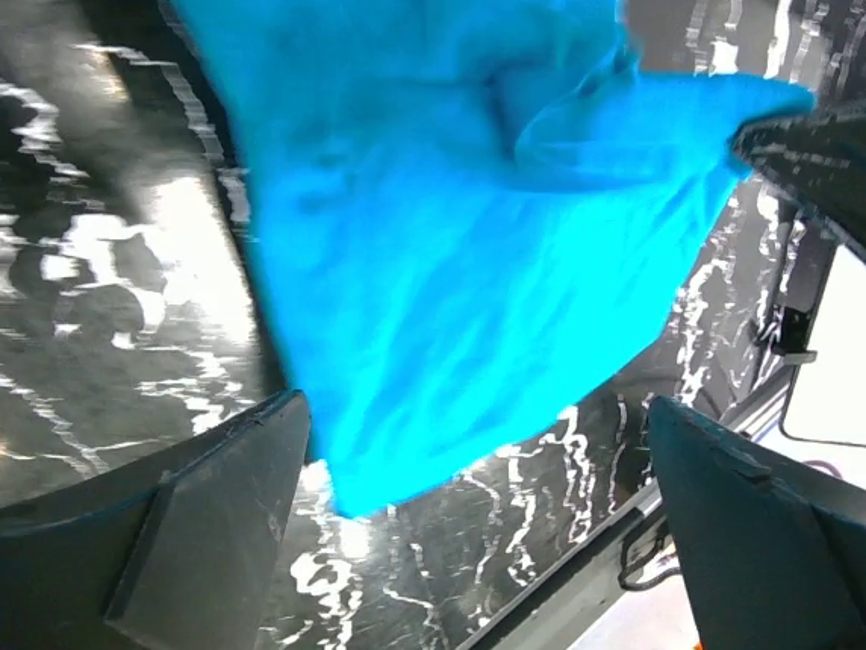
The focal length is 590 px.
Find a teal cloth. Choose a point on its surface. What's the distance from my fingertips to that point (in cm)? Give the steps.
Where the fingertips would meet: at (479, 399), depth: about 14.9 cm
Teal cloth: at (453, 226), depth: about 21.5 cm
Forward = object depth - fingertip depth = 21.5 - 14.9 = 6.6 cm
Right of the fingertips: about -1.0 cm
Down from the fingertips: about -5.4 cm
Straight-line distance = sqrt(forward^2 + right^2 + down^2) = sqrt(6.6^2 + (-1.0)^2 + (-5.4)^2) = 8.6 cm
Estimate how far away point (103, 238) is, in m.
0.173
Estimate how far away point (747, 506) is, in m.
0.091
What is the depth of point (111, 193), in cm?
16.9
